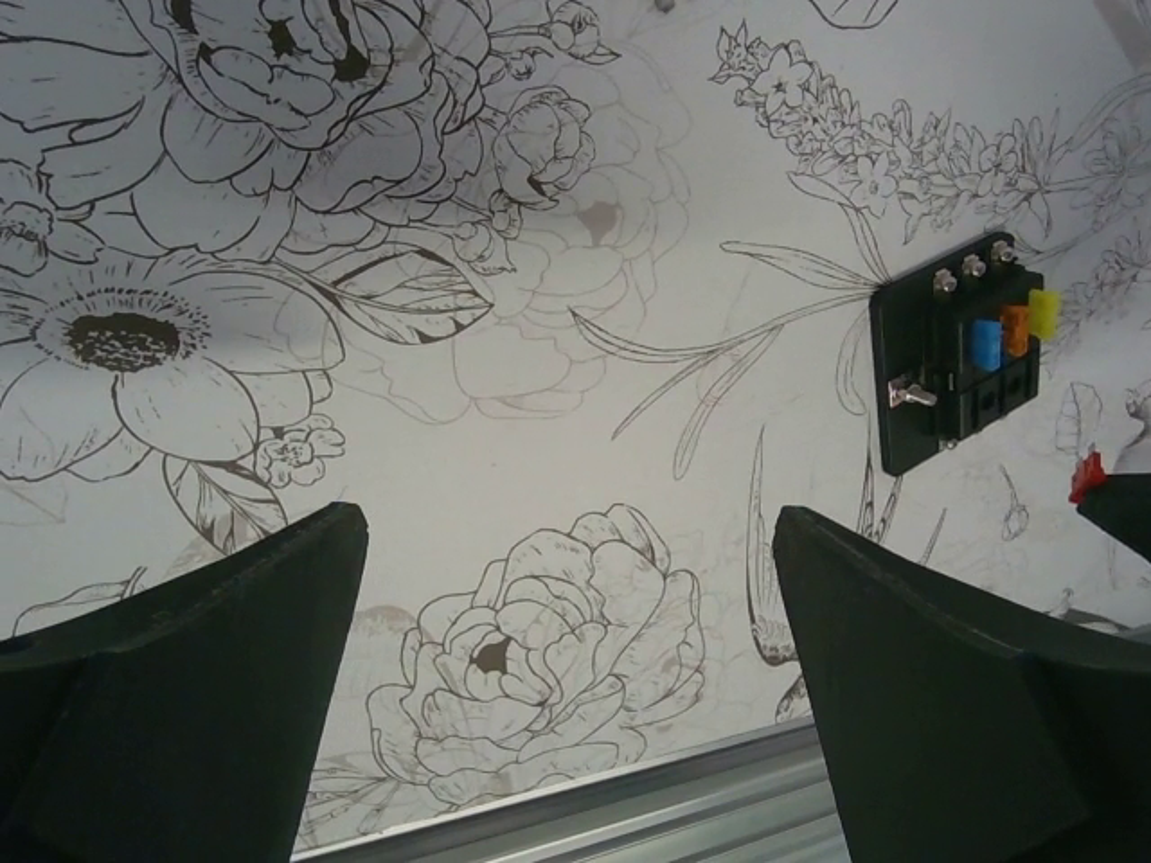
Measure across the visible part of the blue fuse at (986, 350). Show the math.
True size ≈ 1.9 cm
Endpoints: (986, 320), (986, 371)
Apparent size = 371 − 320 = 51 px
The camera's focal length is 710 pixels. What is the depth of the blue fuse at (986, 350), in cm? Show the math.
Distance = focal length × true size ÷ apparent size = 710 × 1.9 ÷ 51 = 26.5 cm
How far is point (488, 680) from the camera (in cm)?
25.7
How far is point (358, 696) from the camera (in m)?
0.236
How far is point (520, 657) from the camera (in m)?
0.259
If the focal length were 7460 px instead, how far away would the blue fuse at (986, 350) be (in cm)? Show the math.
Distance = focal length × true size ÷ apparent size = 7460 × 1.9 ÷ 51 = 277.9 cm
